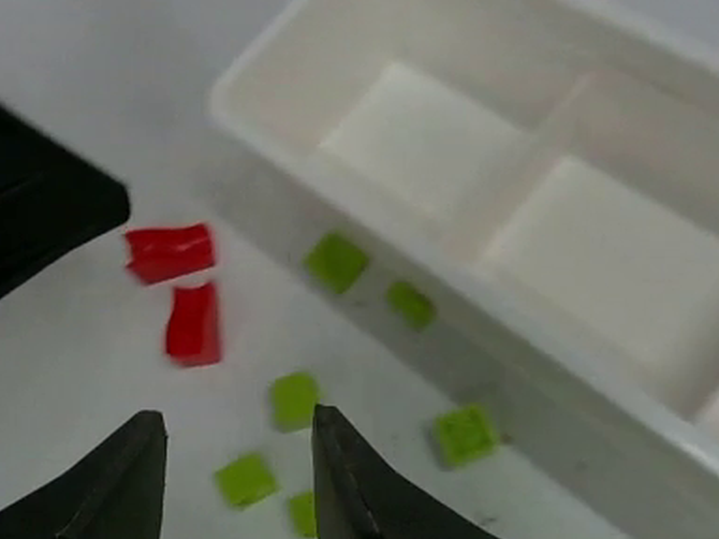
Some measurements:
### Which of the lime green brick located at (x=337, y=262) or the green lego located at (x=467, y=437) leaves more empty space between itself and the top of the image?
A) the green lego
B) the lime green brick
A

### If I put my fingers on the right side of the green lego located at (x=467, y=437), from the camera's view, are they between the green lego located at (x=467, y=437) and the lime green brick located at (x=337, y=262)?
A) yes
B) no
B

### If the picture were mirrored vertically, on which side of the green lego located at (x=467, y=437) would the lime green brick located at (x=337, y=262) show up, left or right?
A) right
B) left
B

